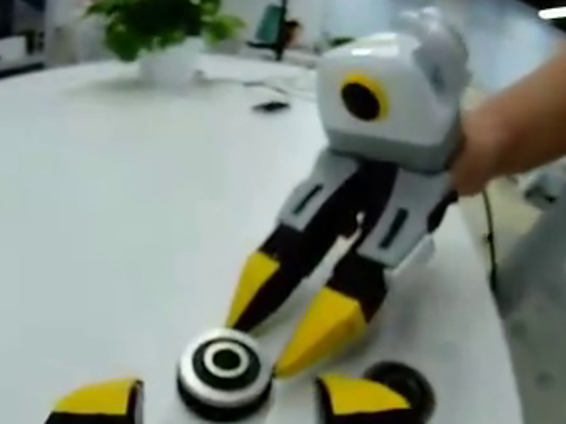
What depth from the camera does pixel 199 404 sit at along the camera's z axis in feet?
0.43

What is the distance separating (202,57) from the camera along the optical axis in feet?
4.97

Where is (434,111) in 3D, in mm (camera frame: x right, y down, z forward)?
(76, -49, 160)

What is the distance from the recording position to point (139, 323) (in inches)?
6.90

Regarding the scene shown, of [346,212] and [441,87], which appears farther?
[346,212]

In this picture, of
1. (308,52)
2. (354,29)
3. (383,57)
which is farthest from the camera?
(354,29)

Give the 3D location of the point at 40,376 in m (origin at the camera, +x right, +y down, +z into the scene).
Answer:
(-0.112, 0.080, 0.126)

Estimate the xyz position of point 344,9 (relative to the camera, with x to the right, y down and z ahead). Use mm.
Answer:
(1024, -2971, 4606)

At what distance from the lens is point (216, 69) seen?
1139mm

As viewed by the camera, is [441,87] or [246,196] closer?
[441,87]

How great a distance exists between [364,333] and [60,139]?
426mm

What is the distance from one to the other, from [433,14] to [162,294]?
0.22m

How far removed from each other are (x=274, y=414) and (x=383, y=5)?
552.0 cm

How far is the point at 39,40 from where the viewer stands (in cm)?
198.5

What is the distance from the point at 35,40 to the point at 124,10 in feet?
7.11

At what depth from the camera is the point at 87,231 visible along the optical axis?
0.777 feet

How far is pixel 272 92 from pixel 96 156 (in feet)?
1.99

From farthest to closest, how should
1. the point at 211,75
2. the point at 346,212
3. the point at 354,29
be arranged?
1. the point at 354,29
2. the point at 211,75
3. the point at 346,212

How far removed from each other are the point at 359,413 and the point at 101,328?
14.3 centimetres

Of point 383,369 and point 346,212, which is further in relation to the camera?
point 346,212

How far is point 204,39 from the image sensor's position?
0.78 m

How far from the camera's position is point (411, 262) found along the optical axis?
16.3 centimetres

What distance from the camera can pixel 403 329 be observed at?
8.30 inches
